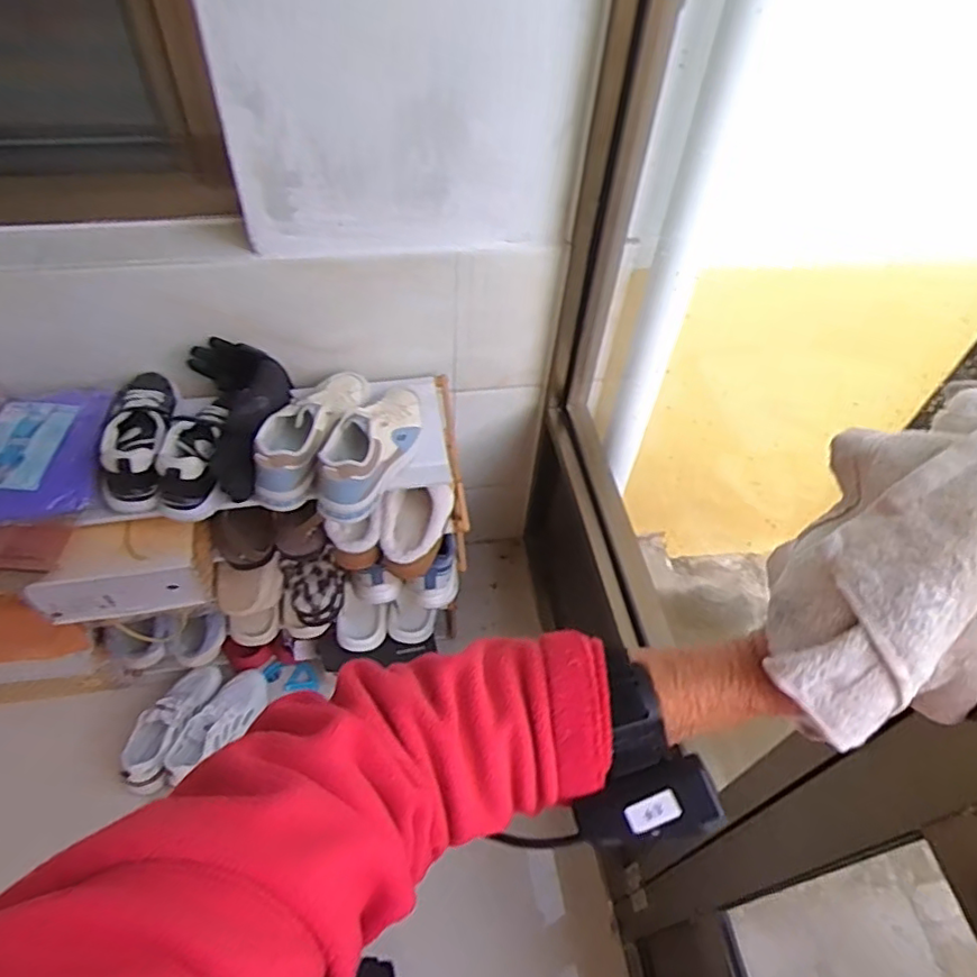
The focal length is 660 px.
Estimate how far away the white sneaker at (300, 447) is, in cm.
104.6
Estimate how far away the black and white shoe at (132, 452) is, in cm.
100.0
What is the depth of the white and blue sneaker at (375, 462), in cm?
104.2
